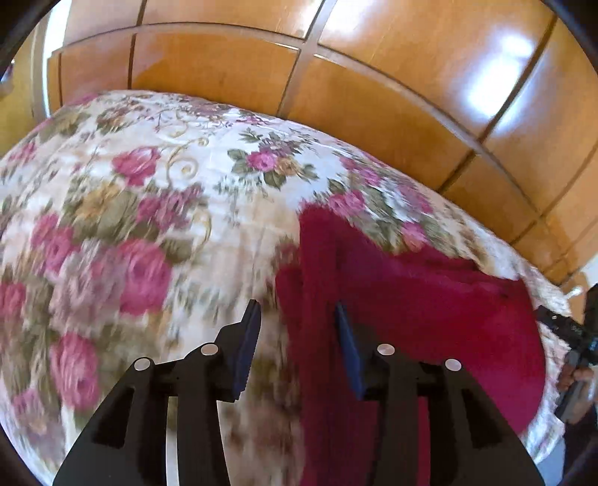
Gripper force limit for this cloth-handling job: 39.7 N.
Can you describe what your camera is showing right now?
Two dark gripper jaws are over a dark red cloth lying on a floral-patterned fabric, with a glossy brown tiled surface behind and part of another dark device held by a hand at the right edge.
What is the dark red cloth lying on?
The flower-patterned fabric
What distance is the floral bedspread seen at <149, 224> from the camera at (cm)?
Its depth is about 15.5 cm.
What distance separates the spot at <315, 370> from the camera (cm)?
About 11.0 cm from the camera.
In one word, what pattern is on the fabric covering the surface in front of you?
Floral
Range to the spot at <354, 280> (cm)?
Close to 16.1 cm.
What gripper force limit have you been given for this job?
My gripper force limit for this job is 39.7 N.
Tell me which of the dark red cloth seen at <429, 306> and the spot at <398, 259> sits nearer to the lens.
The dark red cloth seen at <429, 306> is the nearer one.
